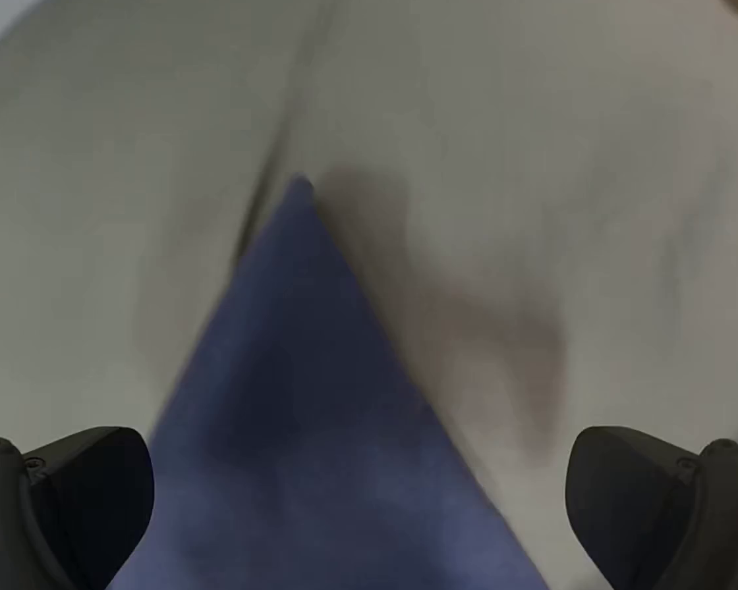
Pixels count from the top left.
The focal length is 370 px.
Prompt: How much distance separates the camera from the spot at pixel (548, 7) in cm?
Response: ~15.9 centimetres.

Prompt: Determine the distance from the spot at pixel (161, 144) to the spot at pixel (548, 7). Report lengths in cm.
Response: ~23.6 centimetres.

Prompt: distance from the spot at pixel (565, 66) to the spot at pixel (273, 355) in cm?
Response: ~18.9 centimetres.

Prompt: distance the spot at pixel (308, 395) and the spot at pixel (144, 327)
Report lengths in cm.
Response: ~7.9 centimetres.

